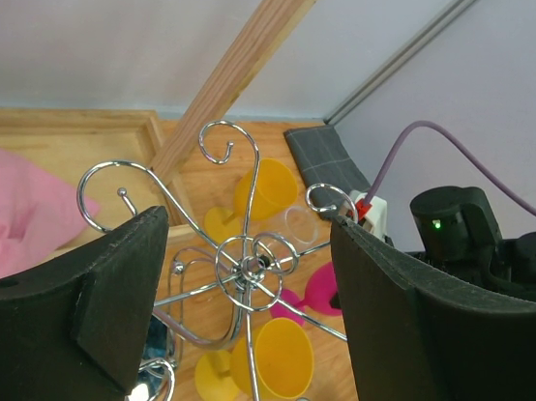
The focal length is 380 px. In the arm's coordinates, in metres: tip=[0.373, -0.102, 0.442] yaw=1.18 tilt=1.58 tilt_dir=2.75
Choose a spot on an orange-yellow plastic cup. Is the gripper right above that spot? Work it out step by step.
Orange-yellow plastic cup: at (282, 347)
Spot straight below the gripper: (67, 390)
Error right in the image ≈ 0.219 m
Error up in the image ≈ 0.054 m
Image right, in the arm's axes = (cos(yaw), sin(yaw)) = (cos(1.18), sin(1.18)) = (0.381, 0.925)
Image up, in the arm's axes = (-sin(yaw), cos(yaw)) = (-0.925, 0.381)
Move = error right × image right + error up × image up = 0.219 × (0.381, 0.925) + 0.054 × (-0.925, 0.381) = (0.033, 0.223) m
Target = tip + move = (0.373, -0.102) + (0.033, 0.223) = (0.406, 0.121) m
Length of the move = √(0.033² + 0.223²) = 0.225 m
Lined up (within 0.02 m)? 0.225 ≥ 0.02, so no
